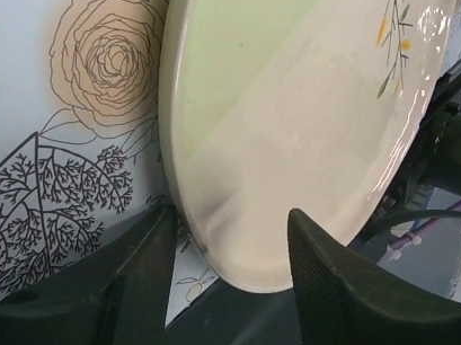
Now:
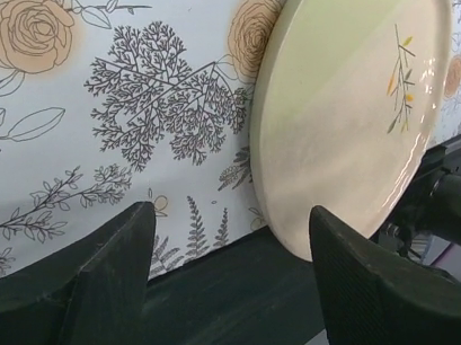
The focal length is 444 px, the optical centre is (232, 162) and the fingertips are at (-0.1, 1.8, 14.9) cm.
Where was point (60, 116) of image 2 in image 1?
out of view
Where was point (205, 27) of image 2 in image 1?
out of view
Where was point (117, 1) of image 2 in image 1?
out of view
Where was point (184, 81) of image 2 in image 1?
out of view
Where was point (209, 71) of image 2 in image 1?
[29, 152]
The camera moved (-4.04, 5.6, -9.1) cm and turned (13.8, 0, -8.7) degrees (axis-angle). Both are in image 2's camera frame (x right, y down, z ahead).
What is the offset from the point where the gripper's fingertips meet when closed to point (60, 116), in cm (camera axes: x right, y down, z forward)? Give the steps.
Same point in image 1: out of view, so can't triangulate
Estimated depth: about 15.6 cm
Right of the camera = (x - centre x) * depth / focal length = (60 - 232) * 15.6 / 444 = -6.0 cm
Down from the camera = (y - centre y) * depth / focal length = (116 - 162) * 15.6 / 444 = -1.6 cm
Offset = (right, down, depth) - fingertips = (-6.0, -1.6, 15.6) - (-0.1, 1.8, 14.9) = (-5.9, -3.4, 0.7) cm
Between the fingers? no
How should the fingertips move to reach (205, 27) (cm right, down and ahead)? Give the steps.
Same point in image 1: out of view, so can't triangulate
Estimated depth: about 18.9 cm
Right of the camera = (x - centre x) * depth / focal length = (205 - 232) * 18.9 / 444 = -1.1 cm
Down from the camera = (y - centre y) * depth / focal length = (27 - 162) * 18.9 / 444 = -5.7 cm
Offset = (right, down, depth) - fingertips = (-1.1, -5.7, 18.9) - (-0.1, 1.8, 14.9) = (-1.0, -7.5, 4.0) cm
Between the fingers? no
